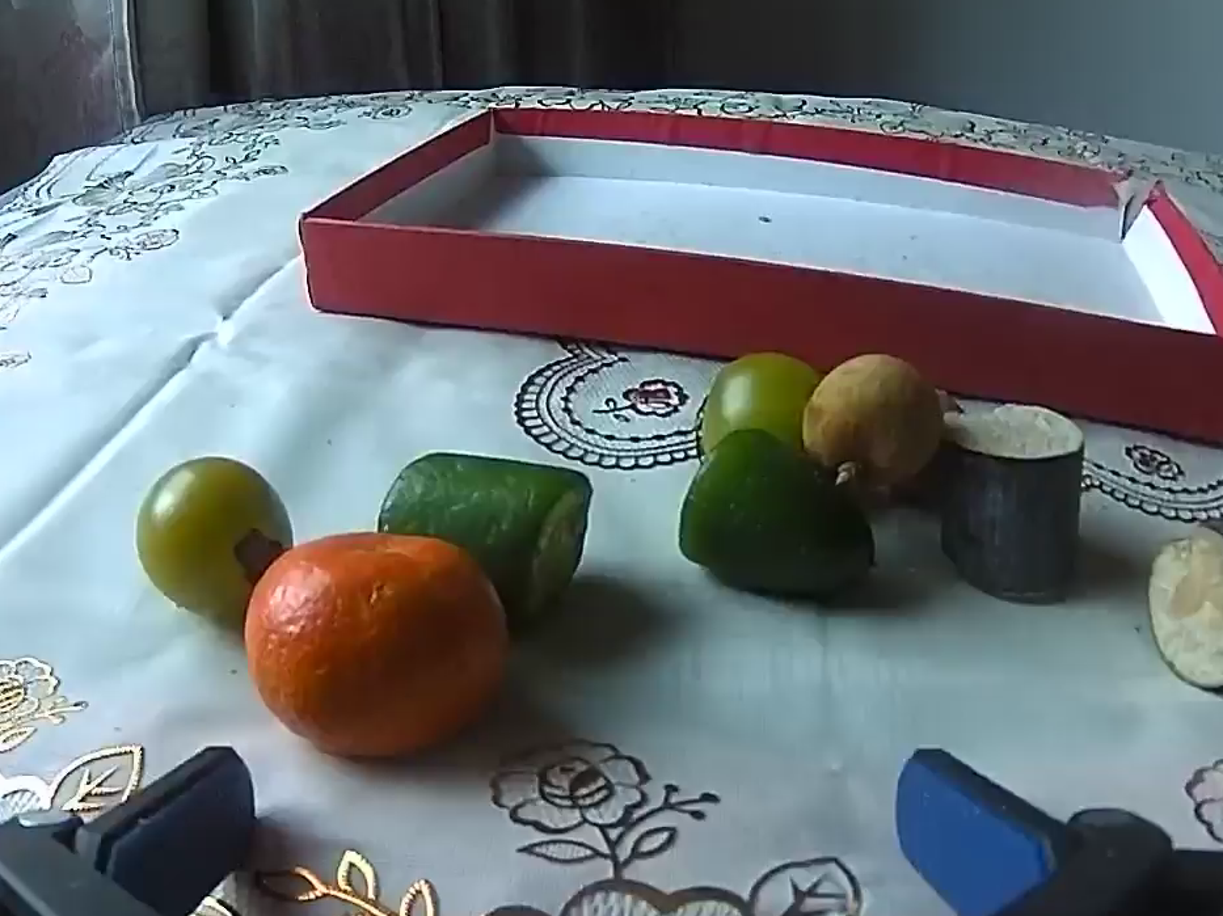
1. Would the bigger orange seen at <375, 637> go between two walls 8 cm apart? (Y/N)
Y
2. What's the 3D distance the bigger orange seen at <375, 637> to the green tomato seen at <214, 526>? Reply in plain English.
Looks like 5.9 cm.
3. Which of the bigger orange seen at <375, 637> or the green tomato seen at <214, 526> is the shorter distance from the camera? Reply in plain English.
Pretty sure it's the bigger orange.
